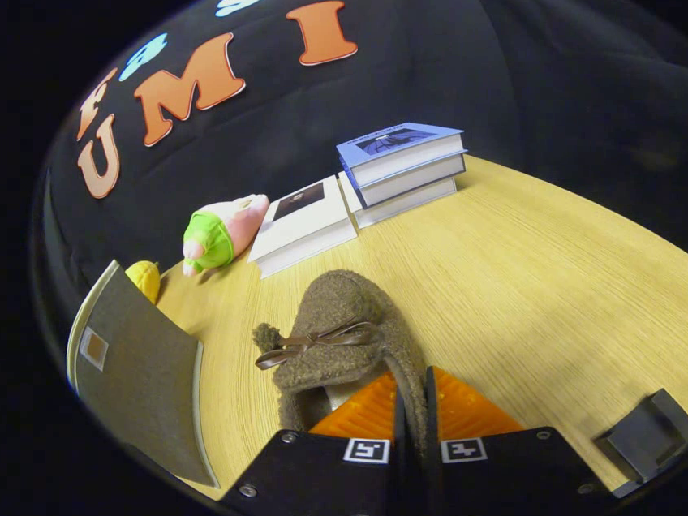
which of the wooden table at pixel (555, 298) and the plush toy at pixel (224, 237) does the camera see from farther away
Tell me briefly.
The plush toy.
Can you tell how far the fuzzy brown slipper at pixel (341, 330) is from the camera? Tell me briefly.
It's 14.8 cm away.
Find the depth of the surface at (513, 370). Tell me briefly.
Depth: 13.3 cm.
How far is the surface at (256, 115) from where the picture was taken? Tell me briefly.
Somewhere near 59.6 cm.
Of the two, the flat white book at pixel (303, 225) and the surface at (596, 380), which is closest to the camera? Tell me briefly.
The surface at (596, 380), it seems.
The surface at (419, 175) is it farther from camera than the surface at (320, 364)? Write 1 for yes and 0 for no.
1
